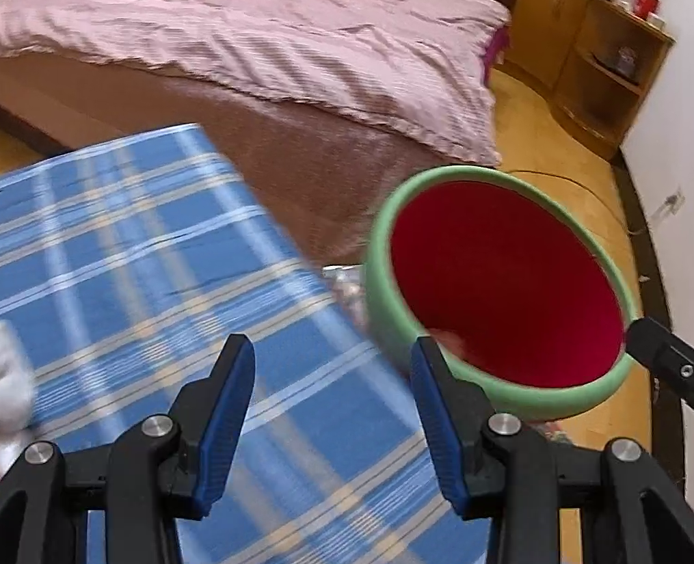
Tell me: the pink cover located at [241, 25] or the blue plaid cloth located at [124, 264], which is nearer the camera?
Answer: The blue plaid cloth.
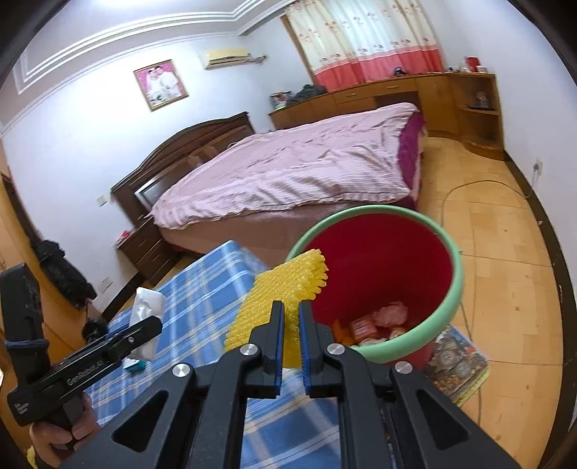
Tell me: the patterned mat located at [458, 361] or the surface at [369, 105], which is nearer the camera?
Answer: The patterned mat located at [458, 361].
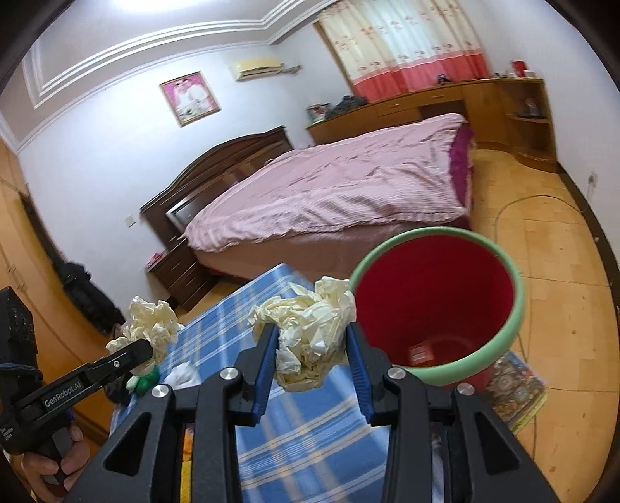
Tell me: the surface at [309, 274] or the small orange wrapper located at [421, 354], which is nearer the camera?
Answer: The small orange wrapper located at [421, 354].
